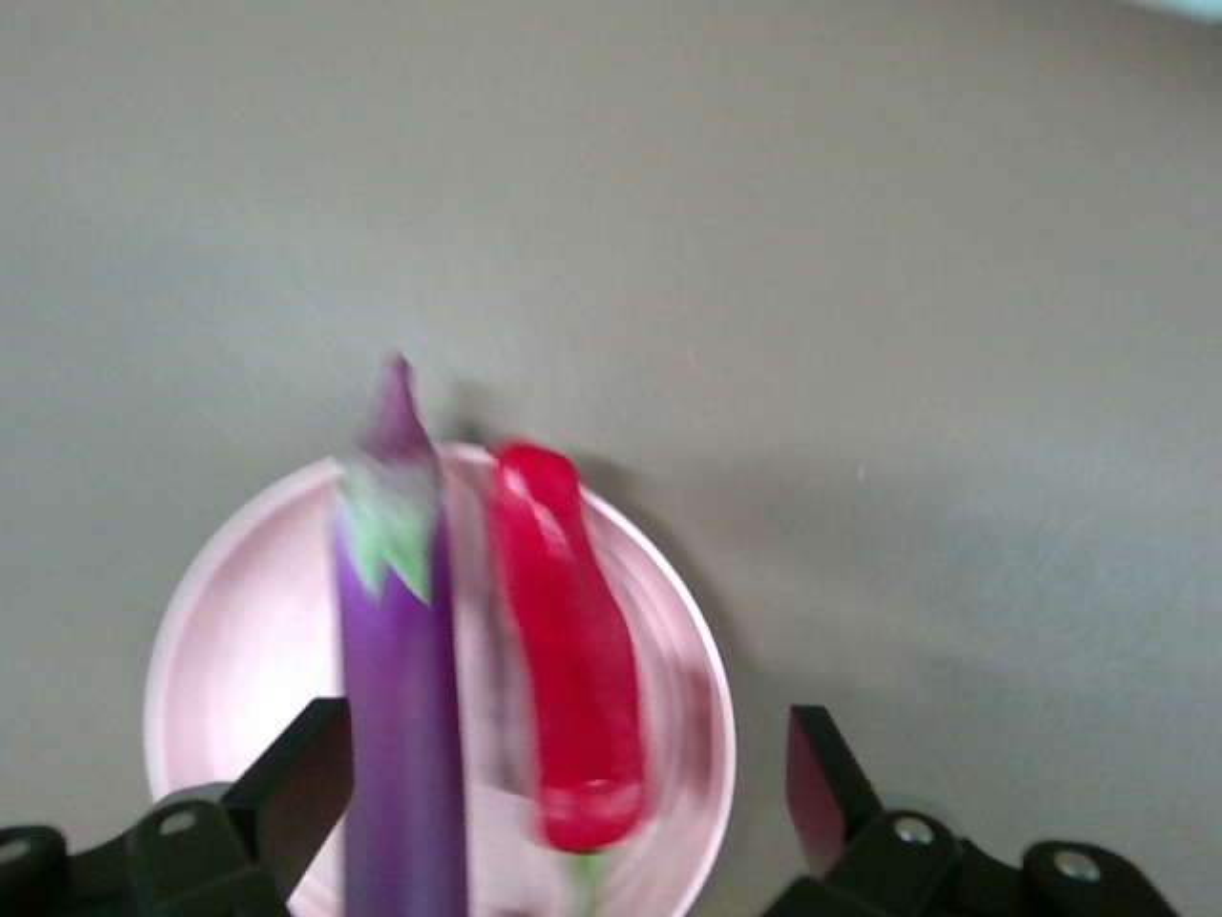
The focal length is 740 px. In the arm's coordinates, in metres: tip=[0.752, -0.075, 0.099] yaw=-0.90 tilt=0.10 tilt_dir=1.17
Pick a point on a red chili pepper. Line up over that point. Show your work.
Red chili pepper: pixel (558, 600)
Spot straight below the gripper: (591, 680)
Gap right in the image ≈ -0.009 m
Gap up in the image ≈ 0.024 m
Image right, in the arm's axes = (cos(yaw), sin(yaw)) = (cos(-0.90), sin(-0.90)) = (0.622, -0.783)
Image up, in the arm's axes = (-sin(yaw), cos(yaw)) = (0.783, 0.622)
Move = gap right · image right + gap up · image up = -0.009 · (0.622, -0.783) + 0.024 · (0.783, 0.622) = (0.013, 0.022) m
Goal = tip + move = (0.752, -0.075) + (0.013, 0.022) = (0.765, -0.053) m
Length of the move = √(0.013² + 0.022²) = 0.026 m
Lined up to begin with (within 0.02 m)? 0.026 ≥ 0.02, so no
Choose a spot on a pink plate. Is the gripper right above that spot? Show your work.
Pink plate: pixel (243, 650)
Spot straight below the gripper: (591, 680)
Gap right in the image ≈ -0.129 m
Gap up in the image ≈ -0.001 m
Image right, in the arm's axes = (cos(yaw), sin(yaw)) = (cos(-0.90), sin(-0.90)) = (0.622, -0.783)
Image up, in the arm's axes = (-sin(yaw), cos(yaw)) = (0.783, 0.622)
Move = gap right · image right + gap up · image up = -0.129 · (0.622, -0.783) + (-0.001) · (0.783, 0.622) = (-0.081, 0.100) m
Goal = tip + move = (0.752, -0.075) + (-0.081, 0.100) = (0.671, 0.025) m
Length of the move = √((-0.081)² + 0.100²) = 0.129 m
Lined up (within 0.02 m)? 0.129 ≥ 0.02, so no
